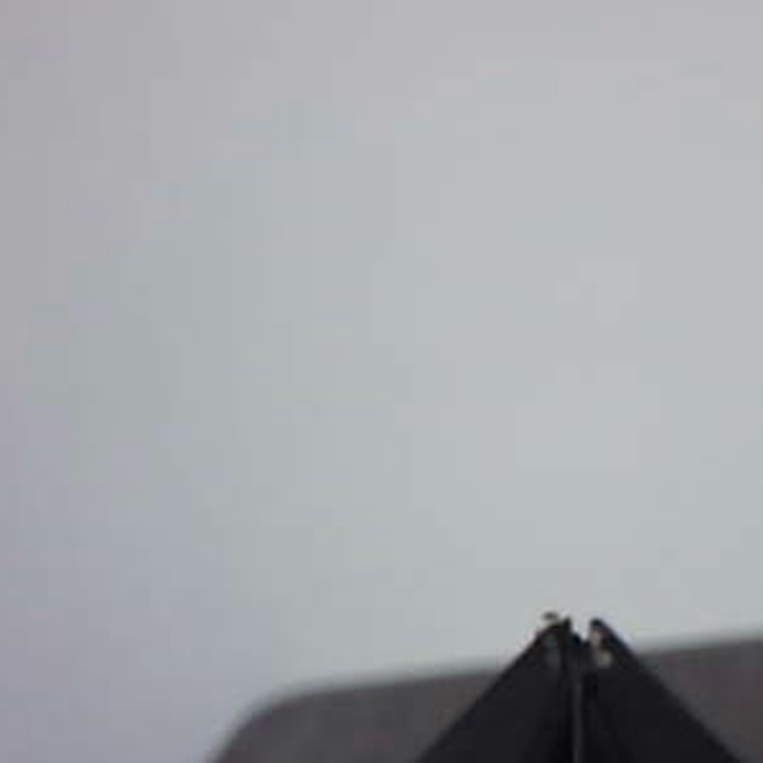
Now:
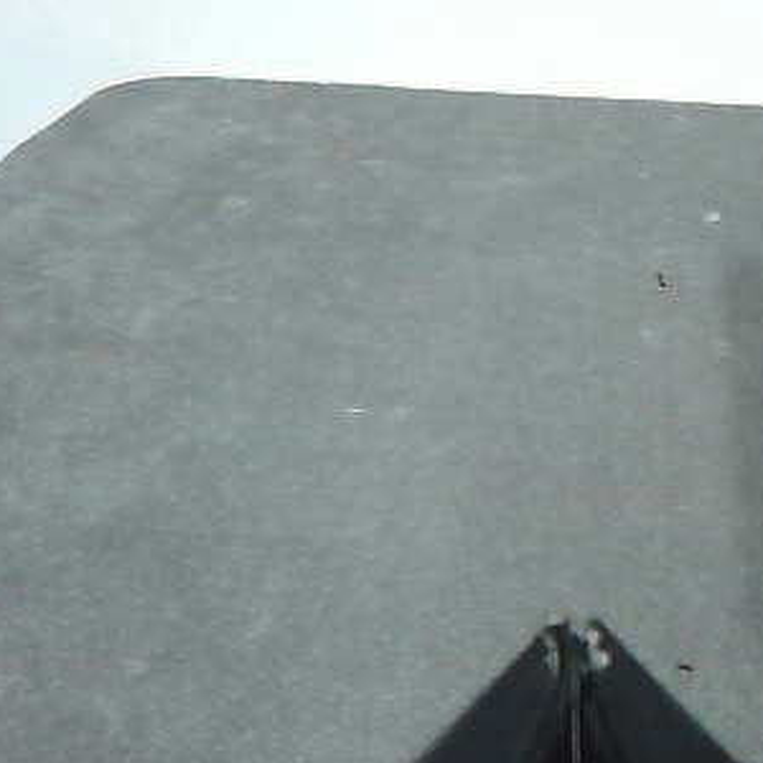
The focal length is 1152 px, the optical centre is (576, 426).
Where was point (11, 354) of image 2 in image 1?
out of view
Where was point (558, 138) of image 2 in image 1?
hidden
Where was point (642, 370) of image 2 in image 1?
out of view
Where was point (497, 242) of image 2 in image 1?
out of view
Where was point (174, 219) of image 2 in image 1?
out of view
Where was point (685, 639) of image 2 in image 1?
out of view
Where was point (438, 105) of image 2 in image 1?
hidden
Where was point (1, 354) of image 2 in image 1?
out of view
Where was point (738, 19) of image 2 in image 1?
out of view
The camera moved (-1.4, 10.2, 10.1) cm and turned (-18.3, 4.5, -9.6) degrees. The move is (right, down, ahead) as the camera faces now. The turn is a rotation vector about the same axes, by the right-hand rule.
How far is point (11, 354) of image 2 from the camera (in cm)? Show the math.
Match in image 1: out of view, so can't triangulate
Estimated depth ~ 42.3 cm
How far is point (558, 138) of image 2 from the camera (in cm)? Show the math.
Match in image 1: hidden, so can't triangulate
Estimated depth ~ 66.2 cm
